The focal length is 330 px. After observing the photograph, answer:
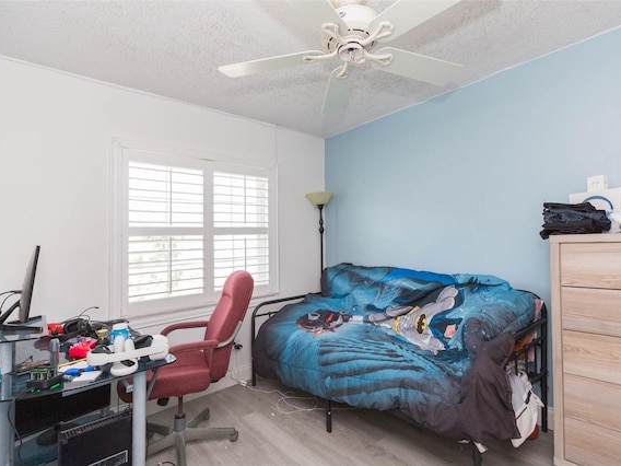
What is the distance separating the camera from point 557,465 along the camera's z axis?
1769mm

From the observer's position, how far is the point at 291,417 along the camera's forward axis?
2.54 m

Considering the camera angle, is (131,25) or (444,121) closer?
(131,25)

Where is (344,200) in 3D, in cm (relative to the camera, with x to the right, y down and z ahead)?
(40, -37, 382)

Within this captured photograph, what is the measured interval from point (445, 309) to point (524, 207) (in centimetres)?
95

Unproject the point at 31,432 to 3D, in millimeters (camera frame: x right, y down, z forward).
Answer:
(-1547, 1107, 1894)

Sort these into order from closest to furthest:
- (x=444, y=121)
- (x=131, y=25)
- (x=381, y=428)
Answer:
(x=131, y=25) → (x=381, y=428) → (x=444, y=121)

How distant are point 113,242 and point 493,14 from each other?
9.62 feet

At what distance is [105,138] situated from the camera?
260 cm

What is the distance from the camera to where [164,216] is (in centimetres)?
284

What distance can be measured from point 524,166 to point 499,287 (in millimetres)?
910

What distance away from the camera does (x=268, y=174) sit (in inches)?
139

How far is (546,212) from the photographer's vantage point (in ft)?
6.19

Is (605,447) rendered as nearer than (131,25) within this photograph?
Yes

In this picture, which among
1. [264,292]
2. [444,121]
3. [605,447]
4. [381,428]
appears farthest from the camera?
[264,292]

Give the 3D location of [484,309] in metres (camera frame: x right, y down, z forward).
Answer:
(1.10, 0.48, 2.05)

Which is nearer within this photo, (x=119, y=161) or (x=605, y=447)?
(x=605, y=447)

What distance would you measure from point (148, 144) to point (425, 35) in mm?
2222

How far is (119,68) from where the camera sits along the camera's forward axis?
7.88 ft

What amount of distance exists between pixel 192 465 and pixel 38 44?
273 cm

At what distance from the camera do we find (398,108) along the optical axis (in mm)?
3190

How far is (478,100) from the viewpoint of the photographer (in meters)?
2.65

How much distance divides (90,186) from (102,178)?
0.33ft
